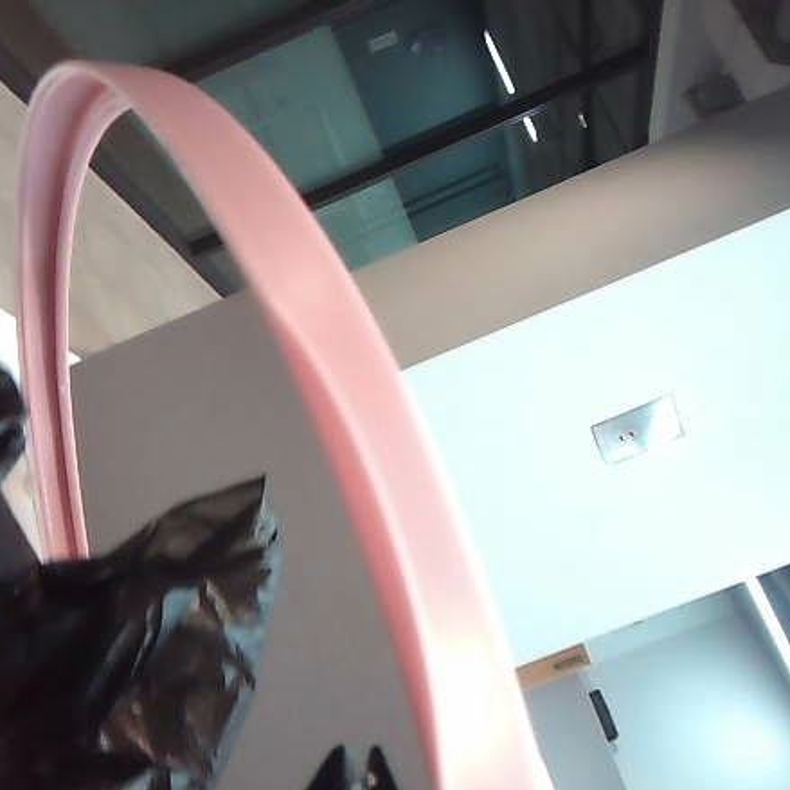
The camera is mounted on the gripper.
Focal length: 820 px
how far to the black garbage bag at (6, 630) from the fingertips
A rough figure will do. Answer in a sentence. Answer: Measured from the fingertips, the black garbage bag at (6, 630) is 12 centimetres away.
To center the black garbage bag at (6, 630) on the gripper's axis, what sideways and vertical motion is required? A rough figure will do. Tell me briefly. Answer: Move 9 centimetres to the left and 5 centimetres down.
